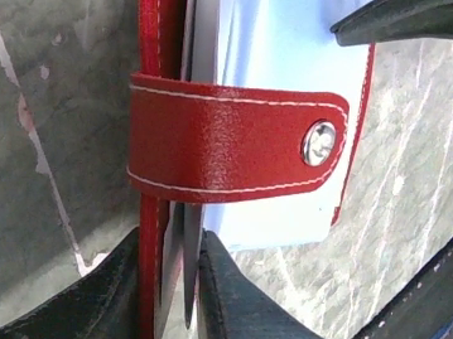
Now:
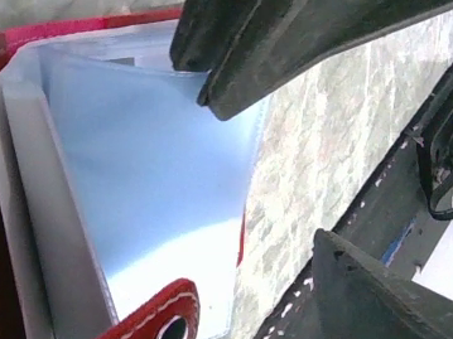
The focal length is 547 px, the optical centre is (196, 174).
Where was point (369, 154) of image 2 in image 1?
[432, 239]
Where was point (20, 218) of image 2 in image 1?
moved
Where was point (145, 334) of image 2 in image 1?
moved
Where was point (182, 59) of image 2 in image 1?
moved
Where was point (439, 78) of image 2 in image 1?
out of view
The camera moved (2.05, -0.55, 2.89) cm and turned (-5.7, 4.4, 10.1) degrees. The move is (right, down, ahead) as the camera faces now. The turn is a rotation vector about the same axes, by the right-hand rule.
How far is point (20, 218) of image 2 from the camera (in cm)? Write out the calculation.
In image 1: it moved, so can't triangulate
Estimated depth ≈ 10.2 cm
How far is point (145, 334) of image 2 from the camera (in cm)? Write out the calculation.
In image 1: it moved, so can't triangulate
Estimated depth ≈ 8.4 cm
